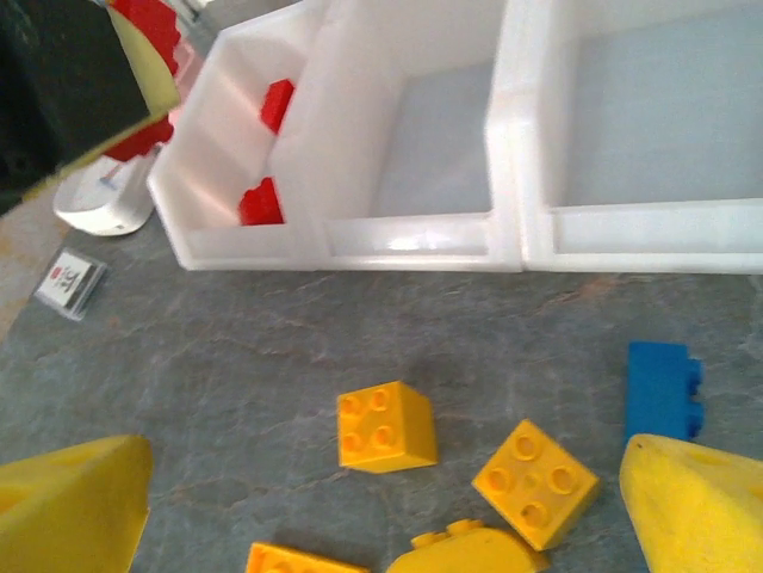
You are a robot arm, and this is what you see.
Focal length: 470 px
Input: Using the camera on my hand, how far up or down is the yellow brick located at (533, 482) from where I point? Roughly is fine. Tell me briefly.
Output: A correction of 63 mm down.
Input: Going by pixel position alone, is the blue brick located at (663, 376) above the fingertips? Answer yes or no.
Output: Yes.
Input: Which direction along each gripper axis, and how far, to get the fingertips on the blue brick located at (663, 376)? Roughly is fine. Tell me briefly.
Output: Shift 100 mm right, 31 mm down and 67 mm forward.
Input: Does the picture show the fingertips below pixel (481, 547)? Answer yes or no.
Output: No.
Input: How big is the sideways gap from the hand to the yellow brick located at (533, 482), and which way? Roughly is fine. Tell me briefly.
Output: Probably 52 mm right.
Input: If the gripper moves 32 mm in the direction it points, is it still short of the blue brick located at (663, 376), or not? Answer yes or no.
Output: Yes
